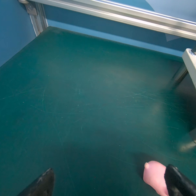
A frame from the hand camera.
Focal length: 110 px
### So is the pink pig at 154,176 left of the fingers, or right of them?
right

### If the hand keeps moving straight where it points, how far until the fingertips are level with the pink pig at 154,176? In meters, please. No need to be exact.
0.02 meters

